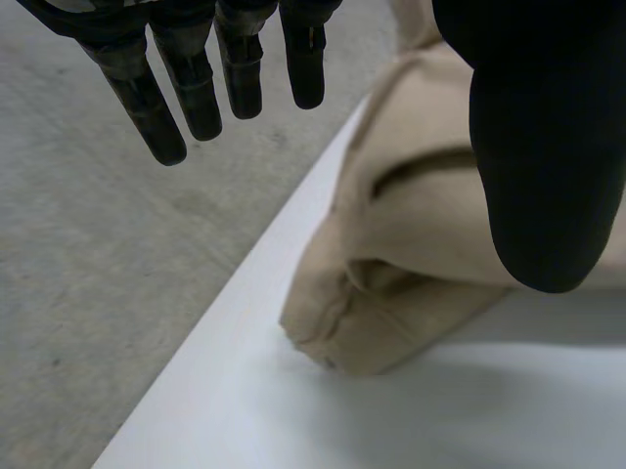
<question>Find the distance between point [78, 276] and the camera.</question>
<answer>approximately 432mm</answer>
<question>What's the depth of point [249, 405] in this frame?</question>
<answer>approximately 264mm</answer>
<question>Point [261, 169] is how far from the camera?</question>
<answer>approximately 587mm</answer>
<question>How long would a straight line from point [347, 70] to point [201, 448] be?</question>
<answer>approximately 667mm</answer>
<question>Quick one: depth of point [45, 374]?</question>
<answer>approximately 402mm</answer>
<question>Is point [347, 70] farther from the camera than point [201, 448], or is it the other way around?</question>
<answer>point [347, 70]</answer>
